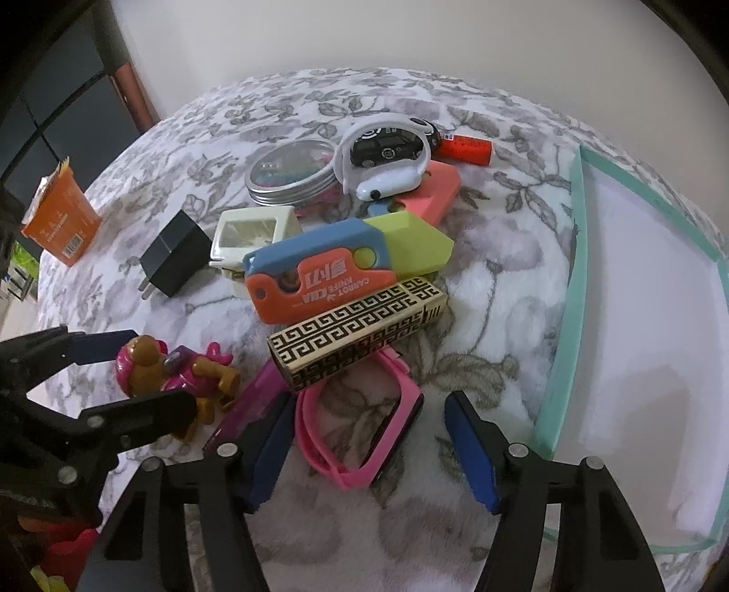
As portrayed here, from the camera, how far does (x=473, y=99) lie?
26.1cm

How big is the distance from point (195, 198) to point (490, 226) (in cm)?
25.7

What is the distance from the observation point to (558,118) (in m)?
0.246

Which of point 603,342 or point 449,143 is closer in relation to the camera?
point 603,342

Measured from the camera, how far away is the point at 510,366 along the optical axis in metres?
0.125

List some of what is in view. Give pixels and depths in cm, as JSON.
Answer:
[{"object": "teal tray", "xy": [570, 319], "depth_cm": 11.5}, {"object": "patterned box", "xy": [356, 335], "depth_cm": 10.6}, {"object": "floral blanket", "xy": [497, 255], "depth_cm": 15.3}]

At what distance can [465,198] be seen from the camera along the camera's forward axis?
17.6cm

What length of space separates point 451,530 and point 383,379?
0.260 ft

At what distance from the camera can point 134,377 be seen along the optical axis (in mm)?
105

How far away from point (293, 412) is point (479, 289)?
11.2 cm

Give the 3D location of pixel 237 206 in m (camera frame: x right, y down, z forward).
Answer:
(-0.107, -0.093, 0.196)

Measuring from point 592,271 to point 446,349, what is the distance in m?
0.119

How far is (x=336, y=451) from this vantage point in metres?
0.116

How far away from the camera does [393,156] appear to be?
0.192 m

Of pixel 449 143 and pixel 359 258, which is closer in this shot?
pixel 359 258

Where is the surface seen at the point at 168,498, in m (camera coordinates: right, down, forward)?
(-0.056, 0.049, 0.051)

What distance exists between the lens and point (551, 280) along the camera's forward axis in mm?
143

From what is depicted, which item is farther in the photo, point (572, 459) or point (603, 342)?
point (603, 342)
